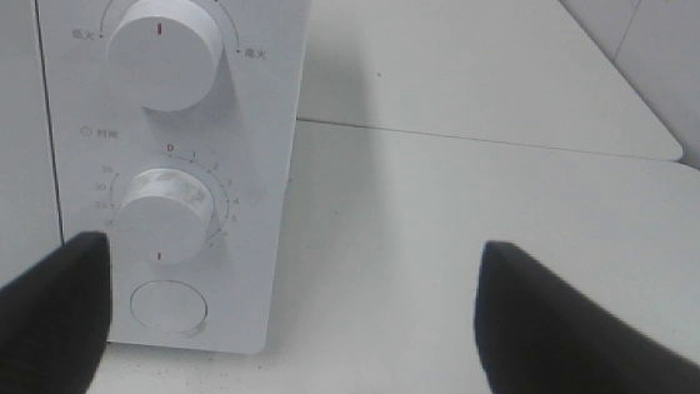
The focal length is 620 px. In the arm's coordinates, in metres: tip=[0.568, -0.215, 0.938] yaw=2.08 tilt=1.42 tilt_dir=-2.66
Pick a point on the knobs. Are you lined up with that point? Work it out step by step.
Knobs: at (160, 54)
Spot straight below the gripper: below the picture
Offset right in the picture: about -0.044 m
Offset up in the picture: about 0.100 m
Picture right, in the arm's axes = (cos(yaw), sin(yaw)) = (cos(2.08), sin(2.08)) = (-0.487, 0.873)
Picture up, in the arm's axes = (-sin(yaw), cos(yaw)) = (-0.873, -0.487)
Move = offset right * picture right + offset up * picture up = -0.044 * (-0.487, 0.873) + 0.100 * (-0.873, -0.487) = (-0.066, -0.087) m
Goal = tip + move = (0.568, -0.215) + (-0.066, -0.087) = (0.502, -0.302) m
Distance to move = sqrt((-0.066)^2 + (-0.087)^2) = 0.109 m
Lined up (within 0.02 m)? 0.109 >= 0.02, so no
